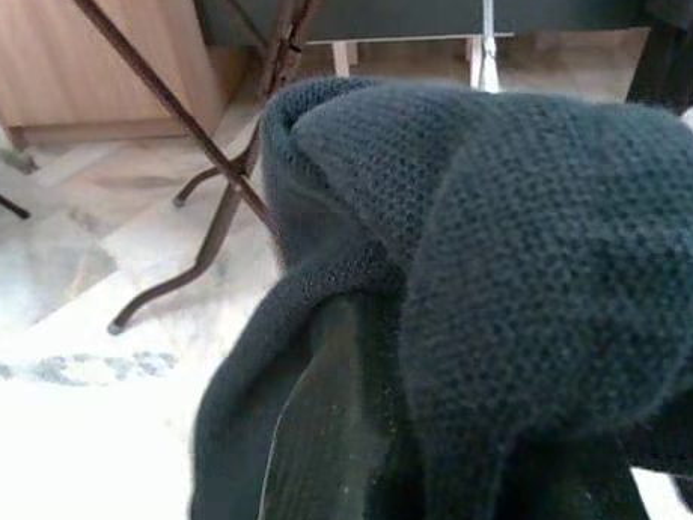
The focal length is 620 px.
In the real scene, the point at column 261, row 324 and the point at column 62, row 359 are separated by 42.7 in, point to point.
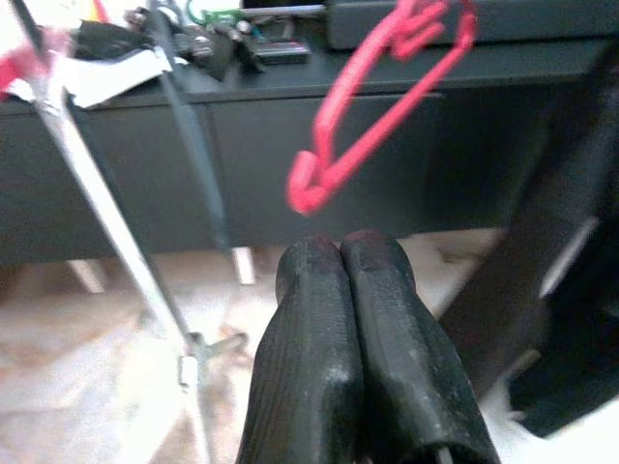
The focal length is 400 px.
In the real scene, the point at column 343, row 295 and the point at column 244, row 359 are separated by 33.5 in, point to point.
